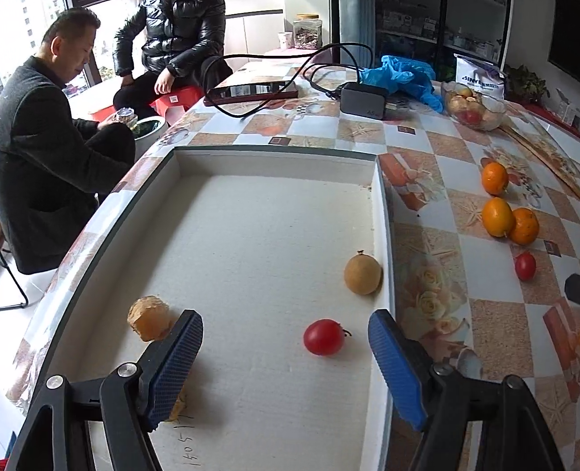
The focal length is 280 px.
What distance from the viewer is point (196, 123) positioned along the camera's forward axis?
370 millimetres

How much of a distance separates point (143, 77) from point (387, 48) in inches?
58.42

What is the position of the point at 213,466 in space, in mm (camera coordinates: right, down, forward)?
(-42, 129, 108)

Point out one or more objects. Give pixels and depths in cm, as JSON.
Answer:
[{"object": "white foam tray", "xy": [383, 224], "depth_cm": 18.7}, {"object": "tan round fruit", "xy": [363, 273], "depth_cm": 16.8}, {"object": "phone", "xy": [251, 93], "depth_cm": 42.4}, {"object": "papery husk fruit", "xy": [149, 318], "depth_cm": 15.2}, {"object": "red tomato", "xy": [324, 337], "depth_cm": 14.5}]

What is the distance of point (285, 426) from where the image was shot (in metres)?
0.13

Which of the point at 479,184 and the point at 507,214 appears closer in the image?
the point at 507,214

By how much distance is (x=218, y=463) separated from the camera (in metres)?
0.11

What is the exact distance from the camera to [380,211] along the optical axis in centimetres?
20.3

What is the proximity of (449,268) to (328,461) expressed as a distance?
0.545 ft

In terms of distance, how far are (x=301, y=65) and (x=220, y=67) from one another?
70.0 centimetres

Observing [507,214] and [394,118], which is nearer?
[507,214]

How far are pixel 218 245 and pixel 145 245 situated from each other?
0.224 ft

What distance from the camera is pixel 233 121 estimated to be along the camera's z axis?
0.37 metres

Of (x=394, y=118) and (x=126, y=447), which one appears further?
(x=394, y=118)

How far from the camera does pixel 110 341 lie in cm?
15.7

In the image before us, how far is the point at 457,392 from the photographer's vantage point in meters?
0.06

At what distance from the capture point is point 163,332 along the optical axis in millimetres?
160

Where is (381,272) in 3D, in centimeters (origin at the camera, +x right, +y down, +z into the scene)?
(6.0, 2.4, 17.2)
